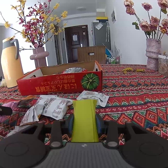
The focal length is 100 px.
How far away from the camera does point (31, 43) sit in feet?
1.852

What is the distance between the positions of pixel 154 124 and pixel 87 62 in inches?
16.74

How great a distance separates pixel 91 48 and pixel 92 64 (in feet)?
2.867

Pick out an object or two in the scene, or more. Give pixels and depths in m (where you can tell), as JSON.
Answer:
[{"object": "clear jar", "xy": [166, 67]}, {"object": "yellow-green snack packet", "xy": [84, 120], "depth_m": 0.122}]

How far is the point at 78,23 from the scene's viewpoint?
398.3cm

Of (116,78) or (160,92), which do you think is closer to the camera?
(160,92)

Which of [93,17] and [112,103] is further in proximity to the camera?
[93,17]

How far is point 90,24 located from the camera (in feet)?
13.103

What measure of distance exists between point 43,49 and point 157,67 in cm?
85.3

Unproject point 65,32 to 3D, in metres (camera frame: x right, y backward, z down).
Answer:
(-0.933, -4.331, -2.662)

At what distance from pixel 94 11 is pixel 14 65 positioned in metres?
4.364

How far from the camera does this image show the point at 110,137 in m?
0.062

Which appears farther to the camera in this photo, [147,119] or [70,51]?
[70,51]

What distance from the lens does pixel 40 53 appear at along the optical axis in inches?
24.07

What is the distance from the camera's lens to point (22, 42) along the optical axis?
258.0cm

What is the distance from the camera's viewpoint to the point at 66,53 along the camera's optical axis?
4630 millimetres

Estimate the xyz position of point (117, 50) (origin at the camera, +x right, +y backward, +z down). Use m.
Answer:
(0.803, -2.166, -0.823)

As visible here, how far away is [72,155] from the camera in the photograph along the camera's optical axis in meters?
0.042
